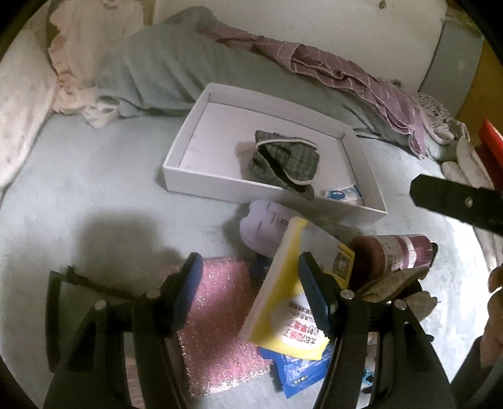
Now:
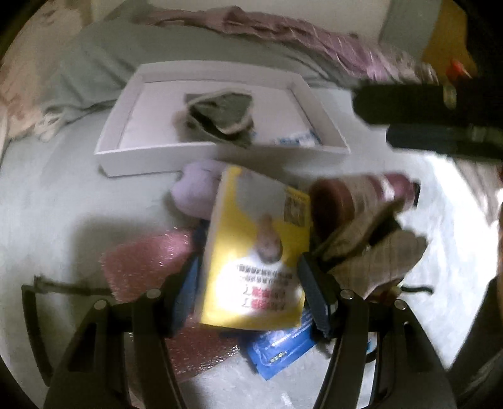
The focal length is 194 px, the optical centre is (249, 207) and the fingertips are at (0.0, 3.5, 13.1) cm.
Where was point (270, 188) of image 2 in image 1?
[326, 242]
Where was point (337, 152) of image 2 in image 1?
[377, 213]
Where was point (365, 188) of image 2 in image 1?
[395, 248]
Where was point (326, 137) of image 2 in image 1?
[368, 195]
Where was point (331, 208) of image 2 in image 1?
[367, 265]
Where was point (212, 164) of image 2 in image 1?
[277, 208]
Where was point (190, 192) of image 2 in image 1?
[258, 230]
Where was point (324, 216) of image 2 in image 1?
[359, 269]
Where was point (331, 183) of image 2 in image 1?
[367, 240]
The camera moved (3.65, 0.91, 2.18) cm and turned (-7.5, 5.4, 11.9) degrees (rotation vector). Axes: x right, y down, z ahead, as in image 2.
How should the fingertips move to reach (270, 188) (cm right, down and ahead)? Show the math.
In image 1: (326, 242)
Lens distortion: too large to triangulate
Depth ≈ 12.4 cm
Right of the camera = (x - centre x) · depth / focal length = (270 - 249) · 12.4 / 194 = 1.3 cm
Down from the camera = (y - centre y) · depth / focal length = (188 - 207) · 12.4 / 194 = -1.2 cm
From the fingertips = (right, down, depth) - fingertips = (1.3, -1.2, 12.4) - (0.0, 3.5, 13.1) = (1.3, -4.7, -0.7) cm
If I closed now, would that point be between the fingertips? no
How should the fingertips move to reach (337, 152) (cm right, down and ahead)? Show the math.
In image 1: (377, 213)
Lens distortion: too large to triangulate
Depth ≈ 18.7 cm
Right of the camera ≈ 9.5 cm
Down from the camera ≈ -6.0 cm
From the fingertips = (right, down, depth) - fingertips = (9.5, -6.0, 18.7) - (0.0, 3.5, 13.1) = (9.5, -9.5, 5.6) cm
If I closed now, would that point be between the fingertips? no
